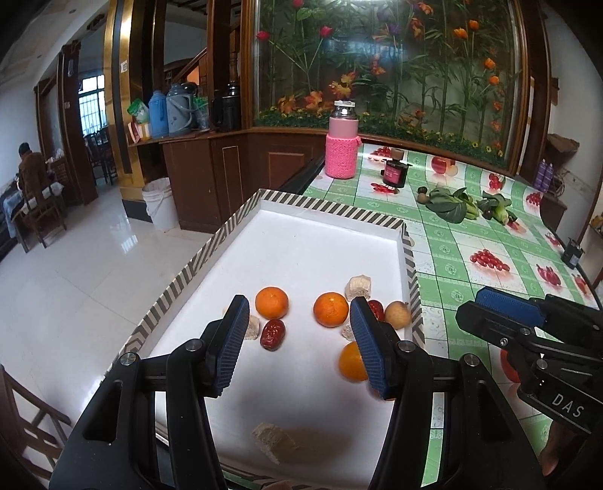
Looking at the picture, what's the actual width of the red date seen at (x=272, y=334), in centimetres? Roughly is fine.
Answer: 2
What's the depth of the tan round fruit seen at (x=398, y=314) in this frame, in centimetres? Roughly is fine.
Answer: 20
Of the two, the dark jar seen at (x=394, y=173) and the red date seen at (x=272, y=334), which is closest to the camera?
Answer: red date
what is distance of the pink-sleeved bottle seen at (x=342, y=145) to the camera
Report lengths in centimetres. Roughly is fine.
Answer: 48
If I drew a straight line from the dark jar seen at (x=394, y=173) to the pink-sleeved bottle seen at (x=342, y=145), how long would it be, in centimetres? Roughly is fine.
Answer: 14
